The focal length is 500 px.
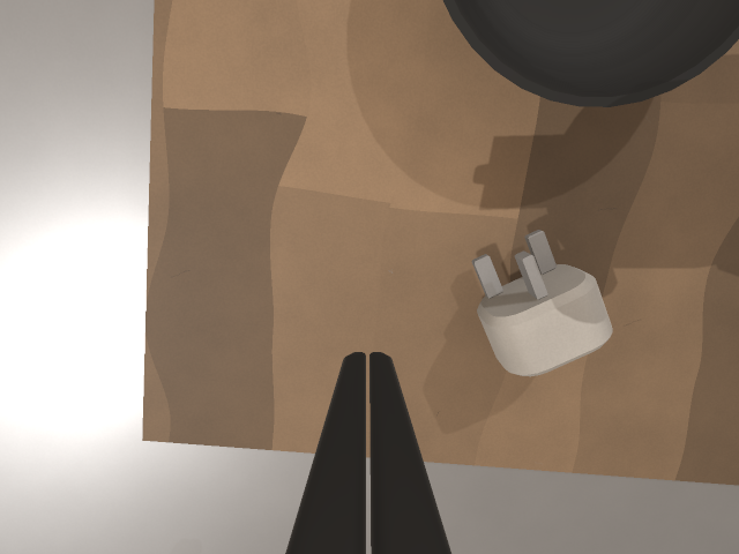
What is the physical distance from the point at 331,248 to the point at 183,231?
2.19 inches

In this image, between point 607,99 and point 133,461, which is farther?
point 133,461

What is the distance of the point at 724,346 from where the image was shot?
21.5 cm

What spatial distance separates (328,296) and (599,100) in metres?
0.115

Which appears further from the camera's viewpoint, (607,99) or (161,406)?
(161,406)

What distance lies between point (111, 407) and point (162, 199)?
0.290 ft

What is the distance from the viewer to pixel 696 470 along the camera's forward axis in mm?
230

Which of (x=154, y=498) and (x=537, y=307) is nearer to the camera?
(x=537, y=307)

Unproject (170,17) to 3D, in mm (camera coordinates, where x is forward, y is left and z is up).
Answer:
(169, 67, 87)

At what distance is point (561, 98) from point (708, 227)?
0.095 m

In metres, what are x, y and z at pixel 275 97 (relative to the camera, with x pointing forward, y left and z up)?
(0.177, 0.033, 0.063)

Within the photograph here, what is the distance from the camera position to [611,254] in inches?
7.90

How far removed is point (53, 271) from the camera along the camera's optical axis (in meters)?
0.188

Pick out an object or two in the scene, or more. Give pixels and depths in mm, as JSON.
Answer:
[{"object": "plug", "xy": [539, 313], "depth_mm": 169}]

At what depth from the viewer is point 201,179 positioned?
0.183 m

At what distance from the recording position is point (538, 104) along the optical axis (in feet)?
0.605

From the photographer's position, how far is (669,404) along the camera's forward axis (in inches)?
8.66

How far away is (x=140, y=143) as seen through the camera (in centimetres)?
17.9
